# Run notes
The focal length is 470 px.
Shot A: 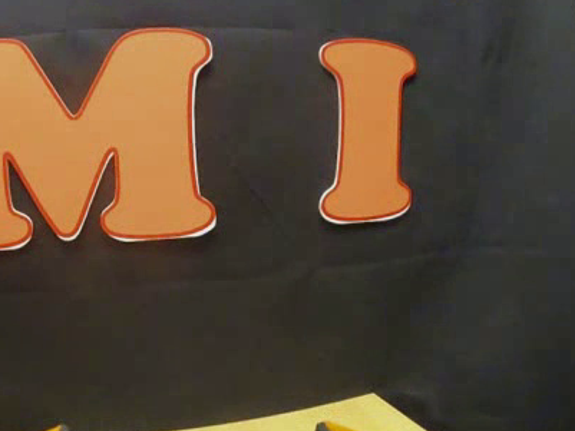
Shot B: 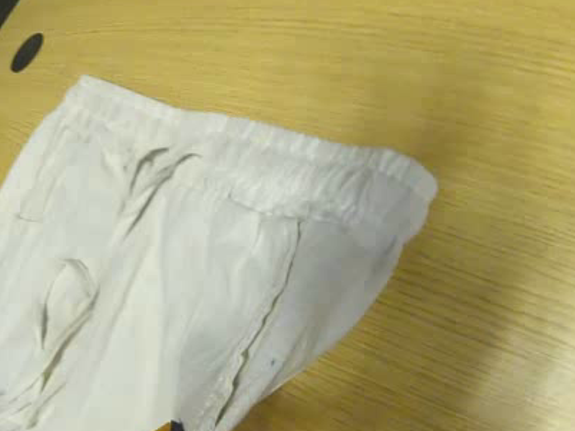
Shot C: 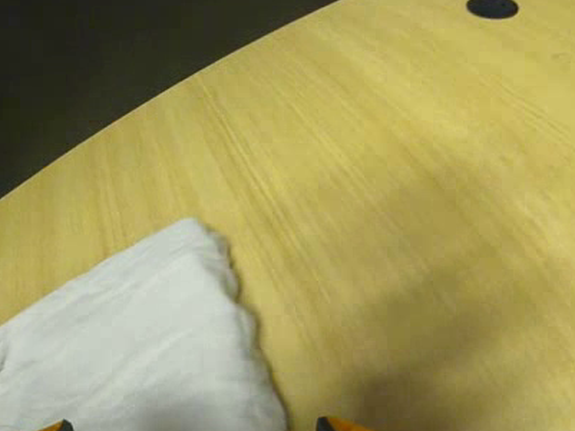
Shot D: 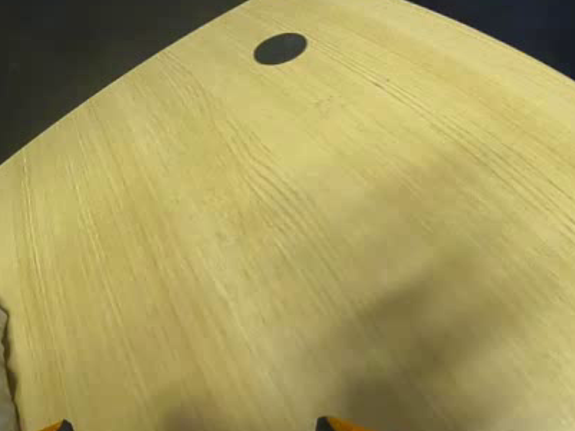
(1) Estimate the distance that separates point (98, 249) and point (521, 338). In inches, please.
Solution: 12.4 inches
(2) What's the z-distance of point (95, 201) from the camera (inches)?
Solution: 15.4 inches
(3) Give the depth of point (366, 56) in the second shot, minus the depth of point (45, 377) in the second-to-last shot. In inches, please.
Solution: -1.8 inches
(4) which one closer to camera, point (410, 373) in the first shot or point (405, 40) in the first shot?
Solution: point (405, 40) in the first shot
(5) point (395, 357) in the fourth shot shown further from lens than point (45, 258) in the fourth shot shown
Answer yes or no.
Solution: no
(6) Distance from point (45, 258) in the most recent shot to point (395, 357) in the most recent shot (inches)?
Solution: 12.4 inches
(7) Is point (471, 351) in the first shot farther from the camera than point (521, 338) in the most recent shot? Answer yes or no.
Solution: yes
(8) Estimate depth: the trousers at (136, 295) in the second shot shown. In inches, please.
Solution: 8.5 inches
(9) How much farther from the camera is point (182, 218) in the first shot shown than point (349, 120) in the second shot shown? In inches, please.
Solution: 14.5 inches
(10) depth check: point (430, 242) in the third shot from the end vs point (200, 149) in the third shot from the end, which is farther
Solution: point (200, 149) in the third shot from the end
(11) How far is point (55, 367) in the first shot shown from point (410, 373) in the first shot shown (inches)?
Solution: 25.8 inches
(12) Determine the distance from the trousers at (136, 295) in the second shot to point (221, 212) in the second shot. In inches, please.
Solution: 2.5 inches
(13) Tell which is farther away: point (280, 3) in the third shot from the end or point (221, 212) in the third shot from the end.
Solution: point (280, 3) in the third shot from the end
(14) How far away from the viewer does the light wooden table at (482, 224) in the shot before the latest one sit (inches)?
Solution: 11.5 inches
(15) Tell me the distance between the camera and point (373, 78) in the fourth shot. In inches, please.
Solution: 14.1 inches
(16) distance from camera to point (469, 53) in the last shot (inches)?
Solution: 13.2 inches
